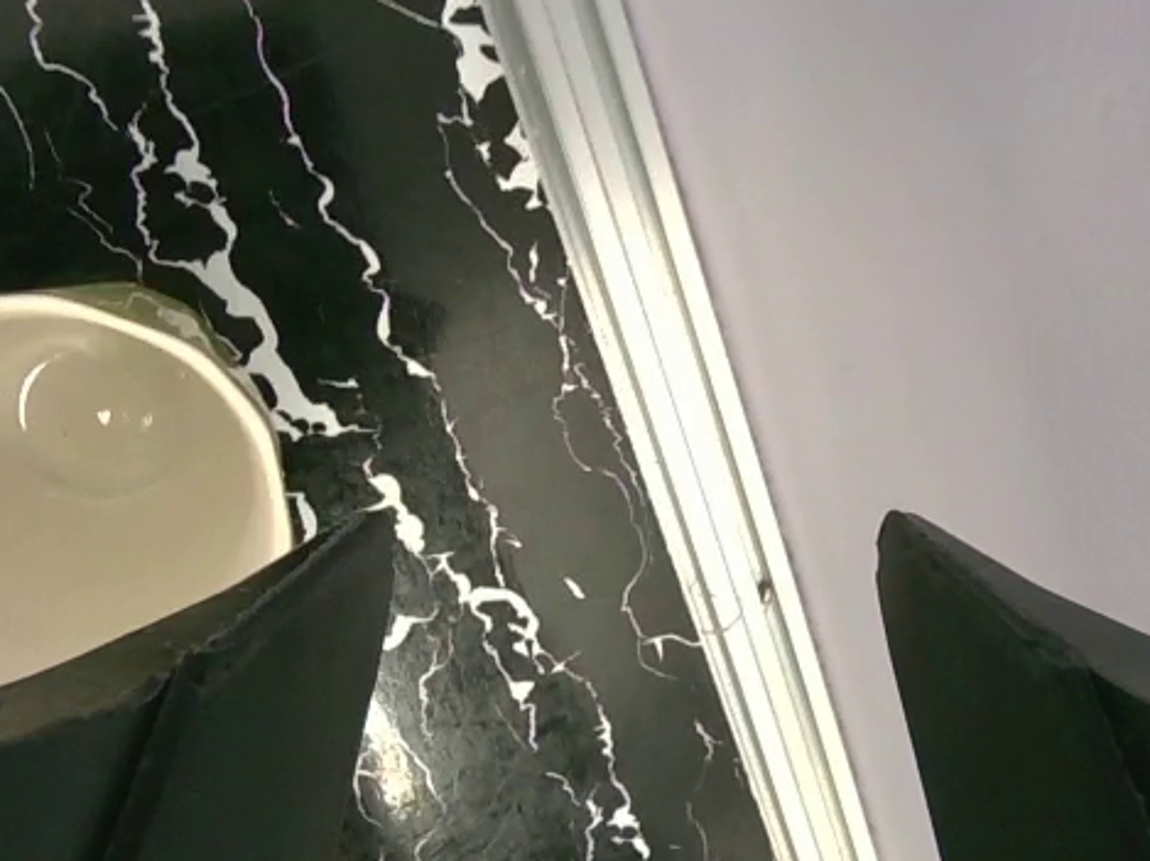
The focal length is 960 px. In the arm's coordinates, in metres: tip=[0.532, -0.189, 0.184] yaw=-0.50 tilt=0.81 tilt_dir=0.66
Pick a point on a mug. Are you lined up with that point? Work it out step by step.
Mug: at (69, 477)
Where the gripper would land if lowered straight down: (429, 401)
Error right in the image ≈ -0.100 m
Error up in the image ≈ -0.016 m
Image right, in the arm's axes = (cos(yaw), sin(yaw)) = (cos(-0.50), sin(-0.50)) = (0.878, -0.479)
Image up, in the arm's axes = (-sin(yaw), cos(yaw)) = (0.479, 0.878)
Move = error right × image right + error up × image up = -0.100 × (0.878, -0.479) + (-0.016) × (0.479, 0.878) = (-0.095, 0.034) m
Target = tip + move = (0.532, -0.189) + (-0.095, 0.034) = (0.437, -0.155) m
Length of the move = √((-0.095)² + 0.034²) = 0.101 m
Lined up (within 0.02 m)? 0.101 ≥ 0.02, so no
